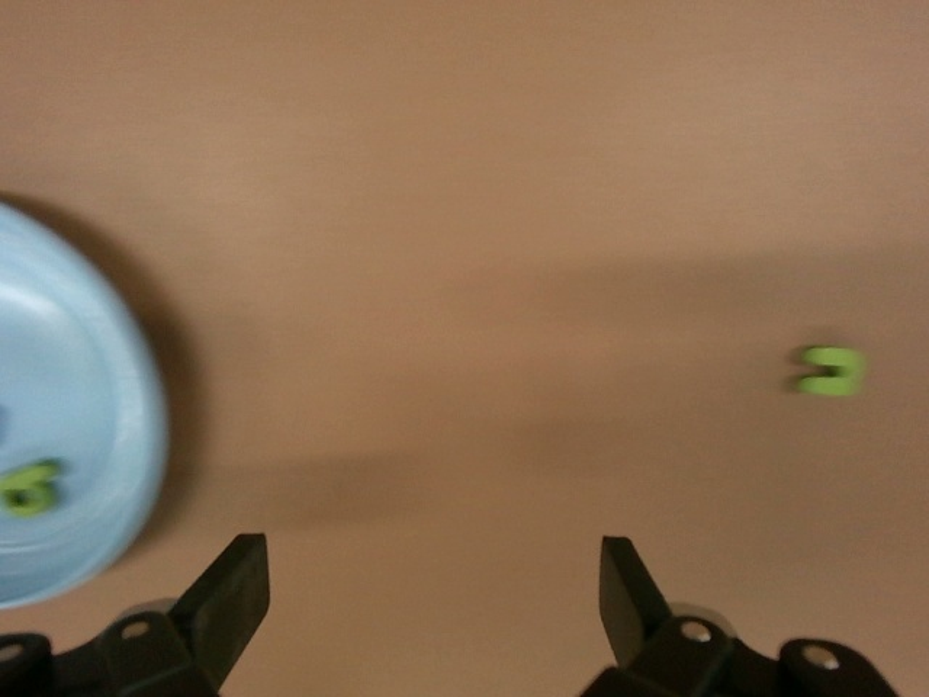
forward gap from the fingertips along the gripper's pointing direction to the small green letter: 4.5 inches
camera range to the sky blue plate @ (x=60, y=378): 10.5 inches
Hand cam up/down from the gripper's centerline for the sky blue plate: Up
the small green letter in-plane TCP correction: Right by 7.3 inches; up by 1.7 inches
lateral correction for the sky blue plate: Left by 7.3 inches
